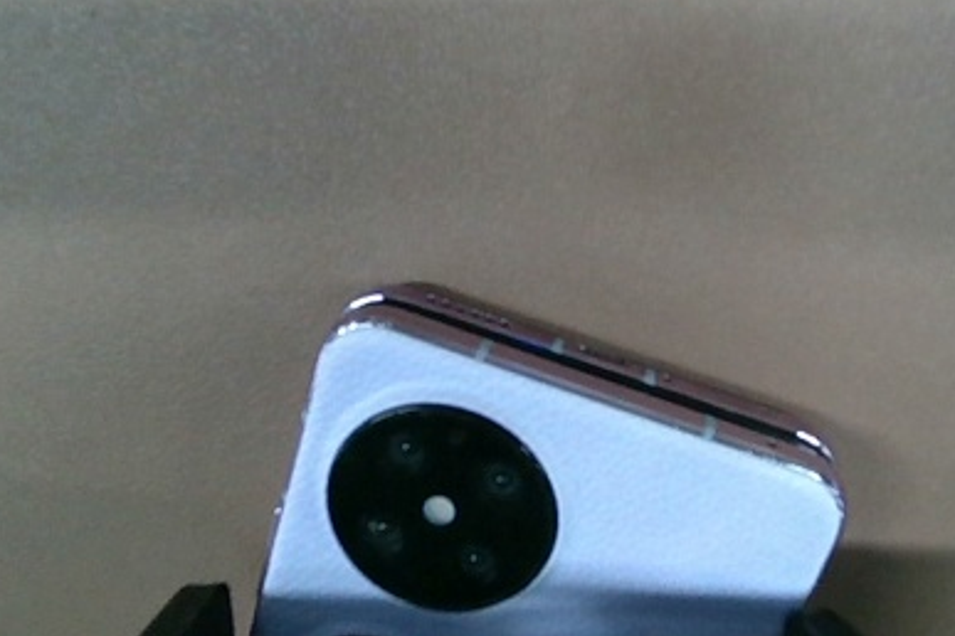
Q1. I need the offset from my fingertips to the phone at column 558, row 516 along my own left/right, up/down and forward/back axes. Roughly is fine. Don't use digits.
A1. right by one centimetre, up by three centimetres and back by three centimetres

